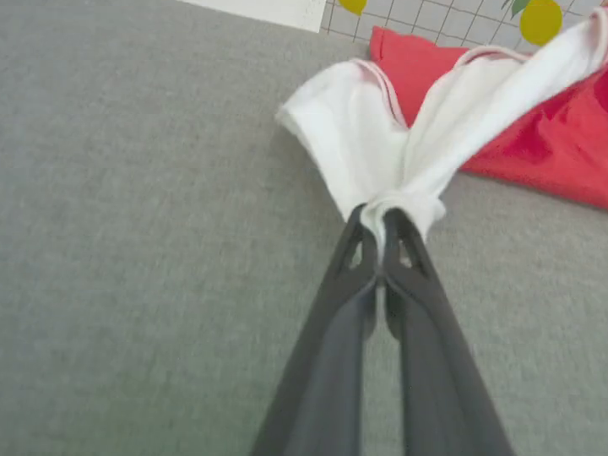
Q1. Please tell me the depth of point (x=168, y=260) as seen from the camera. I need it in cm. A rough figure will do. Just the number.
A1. 13

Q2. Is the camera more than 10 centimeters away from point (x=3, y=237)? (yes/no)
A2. yes

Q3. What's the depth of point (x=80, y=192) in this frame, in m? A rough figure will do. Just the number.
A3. 0.14

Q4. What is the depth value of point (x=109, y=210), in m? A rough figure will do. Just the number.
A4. 0.14

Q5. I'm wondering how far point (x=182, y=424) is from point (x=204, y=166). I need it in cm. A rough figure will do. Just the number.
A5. 8

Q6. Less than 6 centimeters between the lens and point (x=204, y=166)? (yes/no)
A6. no

